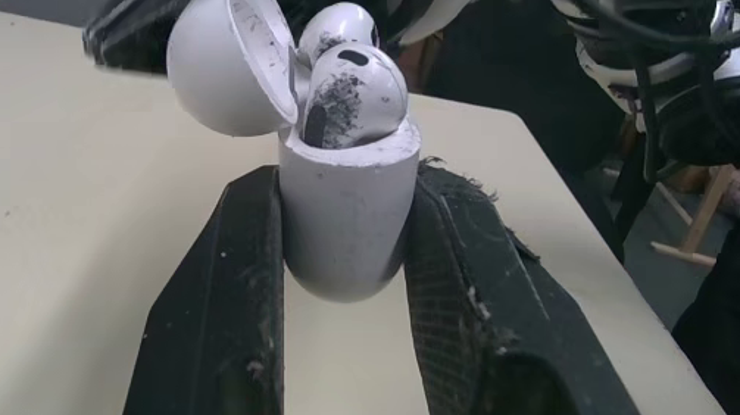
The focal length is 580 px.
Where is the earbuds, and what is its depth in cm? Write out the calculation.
Position in the image: (350, 96)
Edges: (309, 90), (406, 105)
Apparent span = √((406 − 309)² + (105 − 90)²) = 98 px
Physical span ≈ 1.4 cm
Depth = focal length × physical span ÷ apparent span = 580 × 1.4 ÷ 98 = 8.3 cm
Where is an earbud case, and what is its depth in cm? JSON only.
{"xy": [344, 217], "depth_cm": 7.9}
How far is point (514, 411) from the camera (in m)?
0.060
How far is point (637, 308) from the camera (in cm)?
33.3
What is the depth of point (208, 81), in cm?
8.0
